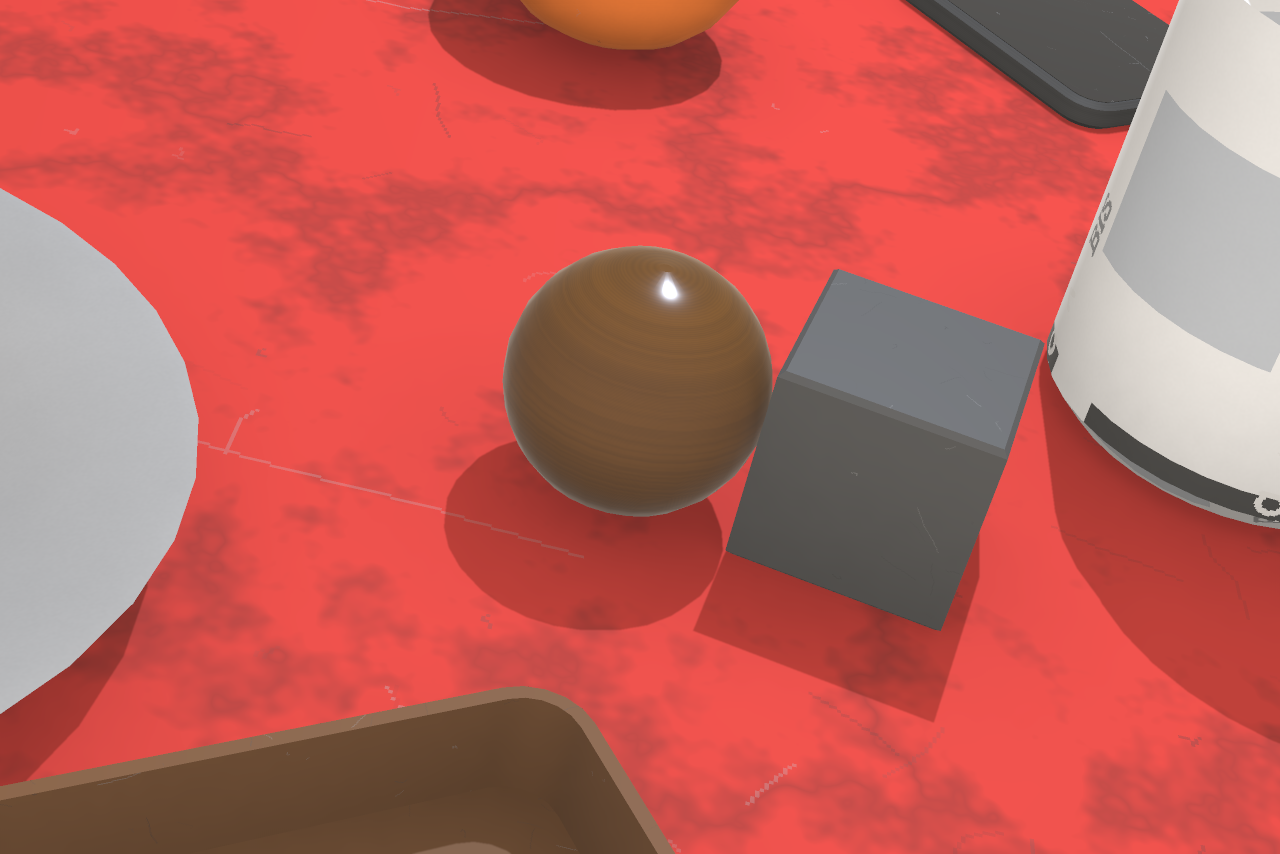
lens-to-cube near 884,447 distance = 36.4 cm
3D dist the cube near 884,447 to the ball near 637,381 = 4.6 cm
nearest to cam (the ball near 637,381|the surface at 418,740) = the surface at 418,740
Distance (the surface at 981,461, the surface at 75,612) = 15.4 cm
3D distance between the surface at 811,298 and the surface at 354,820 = 19.8 cm
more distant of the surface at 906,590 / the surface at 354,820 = the surface at 906,590
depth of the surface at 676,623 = 36.9 cm
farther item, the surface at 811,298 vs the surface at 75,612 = the surface at 811,298
